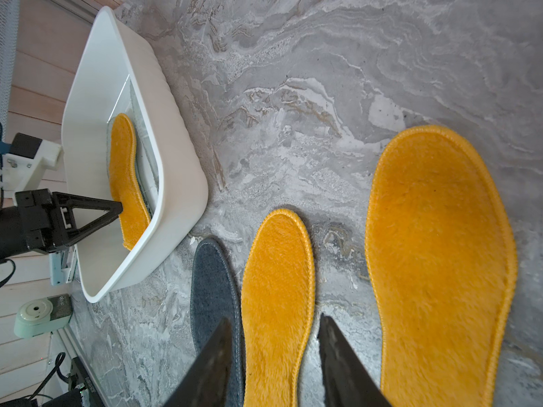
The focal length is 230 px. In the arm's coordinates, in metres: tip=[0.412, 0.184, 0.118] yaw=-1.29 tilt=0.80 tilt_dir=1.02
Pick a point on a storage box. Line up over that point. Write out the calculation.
Storage box: at (177, 183)
Spot straight below the gripper: (354, 281)
Error right in the picture ≈ -0.155 m
Error up in the picture ≈ 0.079 m
Picture right, in the arm's axes = (cos(yaw), sin(yaw)) = (cos(-1.29), sin(-1.29)) = (0.277, -0.961)
Picture up, in the arm's axes = (-sin(yaw), cos(yaw)) = (0.961, 0.277)
Move = error right × picture right + error up × picture up = -0.155 × (0.277, -0.961) + 0.079 × (0.961, 0.277) = (0.033, 0.171) m
Goal = tip + move = (0.412, 0.184) + (0.033, 0.171) = (0.445, 0.355) m
Distance to move = √(0.033² + 0.171²) = 0.174 m
Lined up to begin with (within 0.02 m)? 0.174 ≥ 0.02, so no
